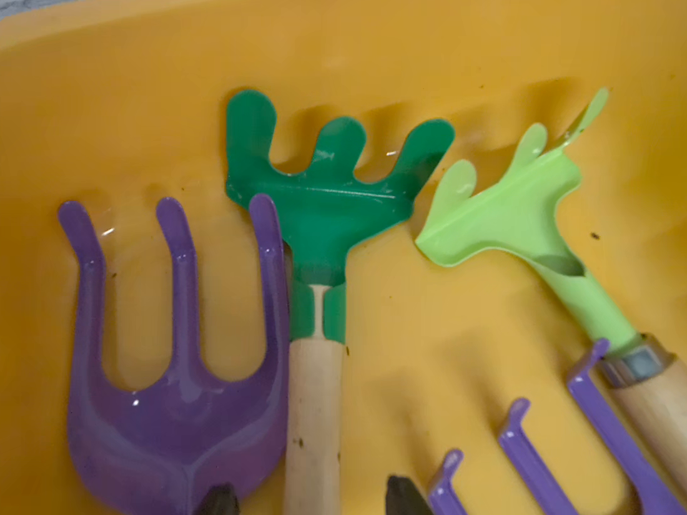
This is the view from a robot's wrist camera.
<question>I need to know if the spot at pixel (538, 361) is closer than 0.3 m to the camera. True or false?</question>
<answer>True</answer>
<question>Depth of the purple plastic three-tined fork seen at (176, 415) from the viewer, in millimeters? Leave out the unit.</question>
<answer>126</answer>
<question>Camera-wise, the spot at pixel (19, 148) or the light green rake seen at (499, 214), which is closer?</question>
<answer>spot at pixel (19, 148)</answer>
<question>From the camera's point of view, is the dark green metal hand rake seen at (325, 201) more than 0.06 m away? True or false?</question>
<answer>True</answer>
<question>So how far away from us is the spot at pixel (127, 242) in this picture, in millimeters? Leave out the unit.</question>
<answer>138</answer>
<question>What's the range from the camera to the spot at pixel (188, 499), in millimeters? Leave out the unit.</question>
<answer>119</answer>
